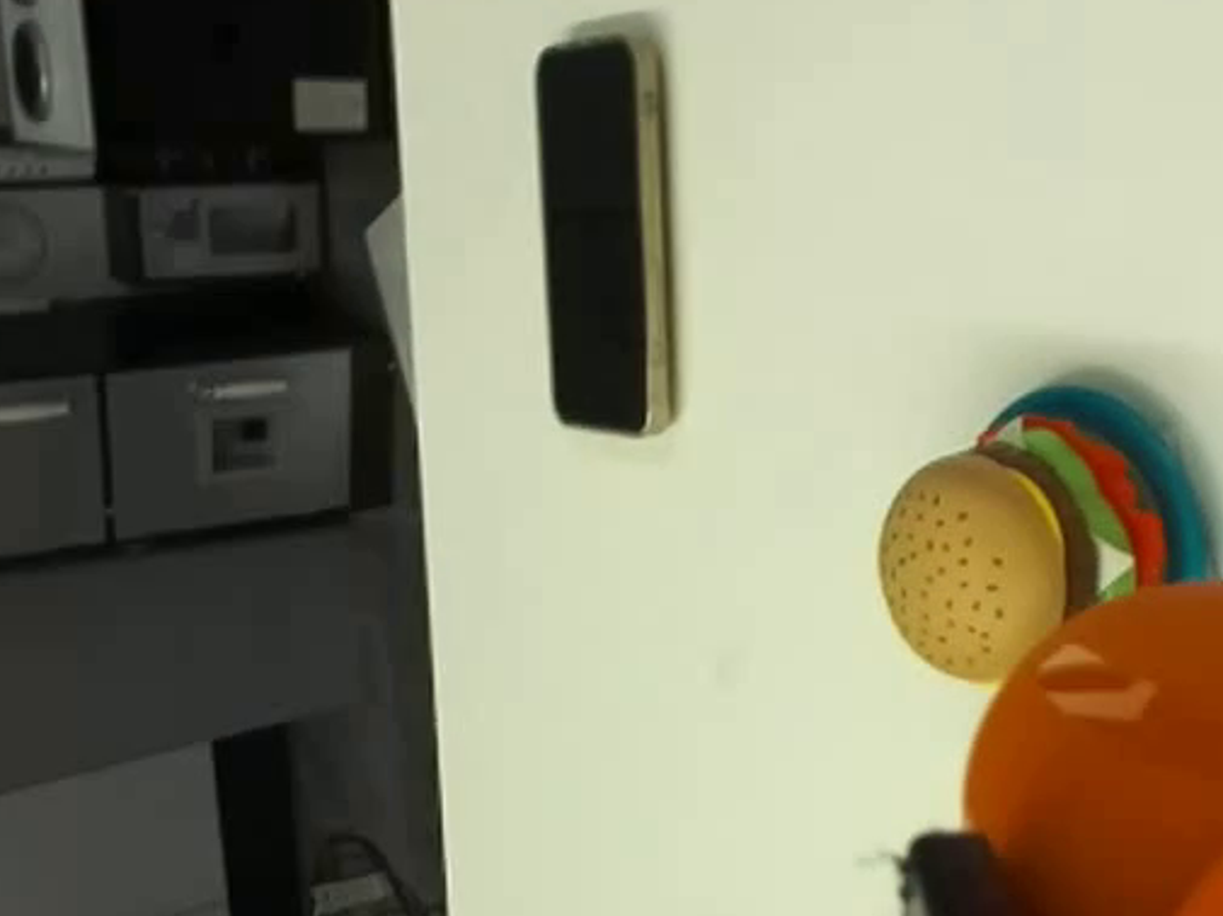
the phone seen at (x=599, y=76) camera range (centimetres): 66
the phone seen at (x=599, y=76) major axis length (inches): 6
